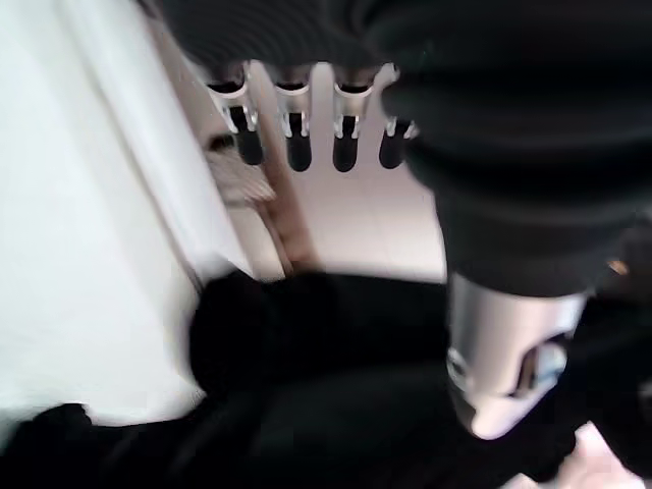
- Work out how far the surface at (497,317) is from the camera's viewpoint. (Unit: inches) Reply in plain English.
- The camera sees the surface at (497,317) at a depth of 2.9 inches.
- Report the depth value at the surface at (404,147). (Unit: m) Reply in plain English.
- The distance between the lens and the surface at (404,147) is 0.071 meters.
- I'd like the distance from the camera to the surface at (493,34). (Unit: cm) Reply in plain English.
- The estimated depth of the surface at (493,34) from the camera is 4.6 centimeters.
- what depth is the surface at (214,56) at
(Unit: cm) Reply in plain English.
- In camera coordinates, the surface at (214,56) has a depth of 7.6 centimeters.
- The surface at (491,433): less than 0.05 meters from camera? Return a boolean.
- false
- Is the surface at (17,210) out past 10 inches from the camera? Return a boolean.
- true
